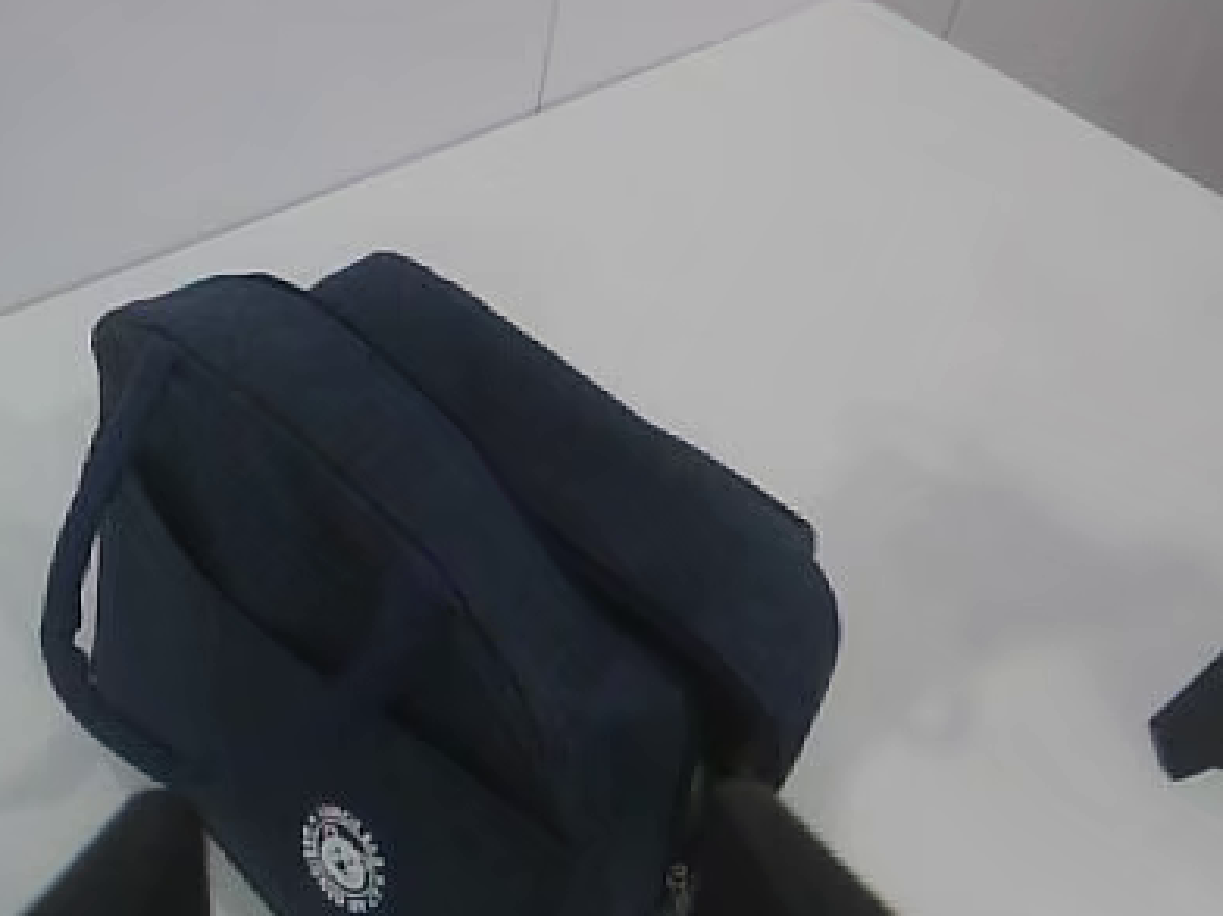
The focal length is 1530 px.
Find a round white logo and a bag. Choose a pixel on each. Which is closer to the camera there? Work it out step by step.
Round white logo: at (342, 855), depth ≈ 43.9 cm
Bag: at (439, 626), depth ≈ 38.2 cm
Depths: 38.2 < 43.9
Answer: bag
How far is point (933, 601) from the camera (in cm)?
65.4
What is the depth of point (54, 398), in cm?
68.7
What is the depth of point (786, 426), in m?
0.722
